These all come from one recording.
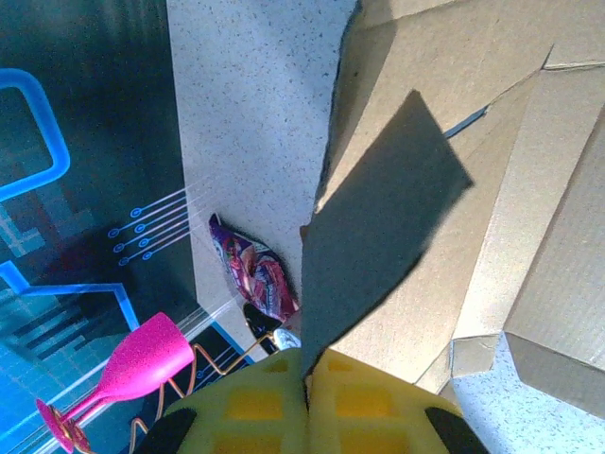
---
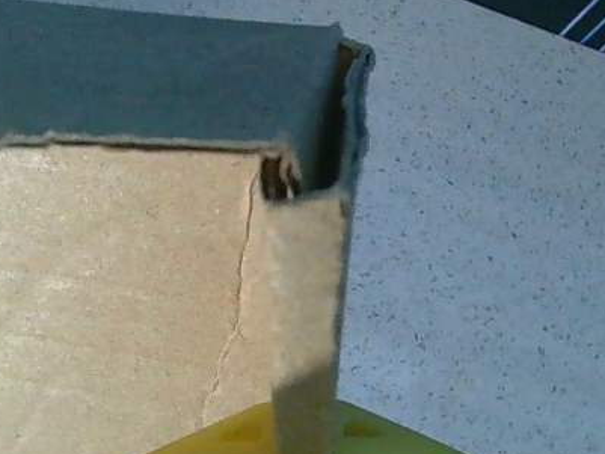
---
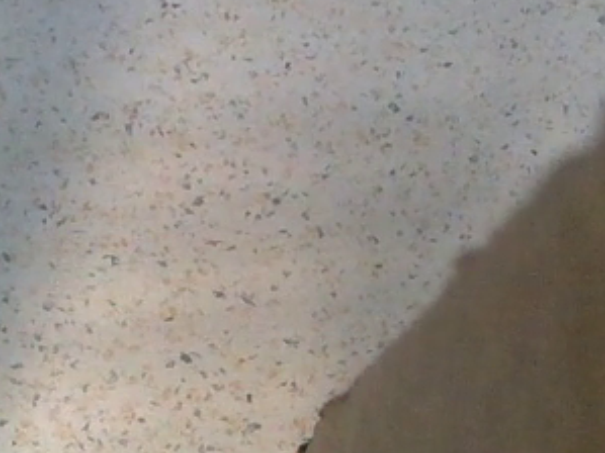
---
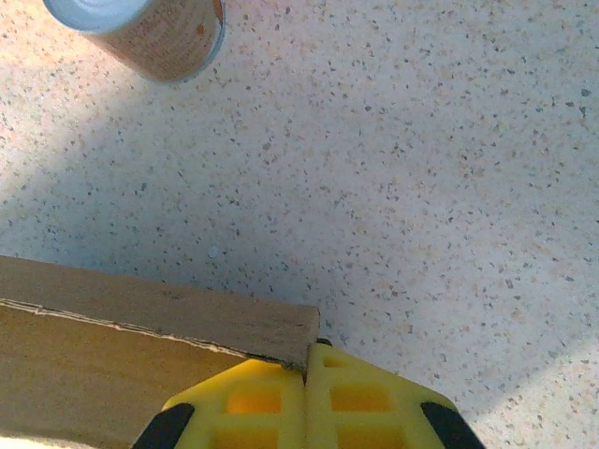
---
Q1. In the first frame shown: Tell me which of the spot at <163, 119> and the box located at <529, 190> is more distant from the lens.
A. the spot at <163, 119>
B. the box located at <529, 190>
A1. A.

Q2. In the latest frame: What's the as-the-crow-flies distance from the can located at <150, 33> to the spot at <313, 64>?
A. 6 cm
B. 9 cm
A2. B.

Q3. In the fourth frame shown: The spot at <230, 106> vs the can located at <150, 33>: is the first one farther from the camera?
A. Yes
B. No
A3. A.

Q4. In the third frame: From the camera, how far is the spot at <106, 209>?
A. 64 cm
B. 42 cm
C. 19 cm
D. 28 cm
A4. D.

